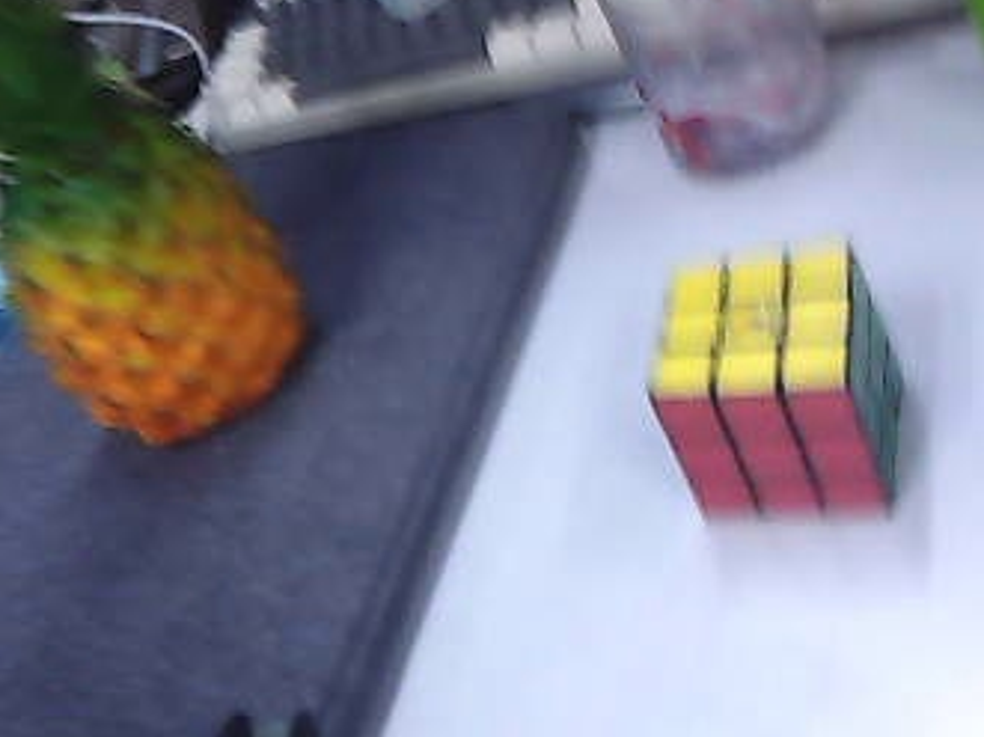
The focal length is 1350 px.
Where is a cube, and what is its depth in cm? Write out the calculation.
Pixel: (777, 367)
Edge pixels: (774, 252), (780, 513)
Size in the image = √((780 − 774)² + (513 − 252)²) = 261 px
True size ≈ 7.9 cm
Depth = focal length × true size / size in the image = 1350 × 7.9 / 261 = 40.9 cm
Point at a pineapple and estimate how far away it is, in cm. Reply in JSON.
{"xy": [156, 292], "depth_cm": 49.6}
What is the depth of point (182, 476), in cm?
52.3
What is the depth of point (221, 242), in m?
0.513
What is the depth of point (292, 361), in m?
0.549
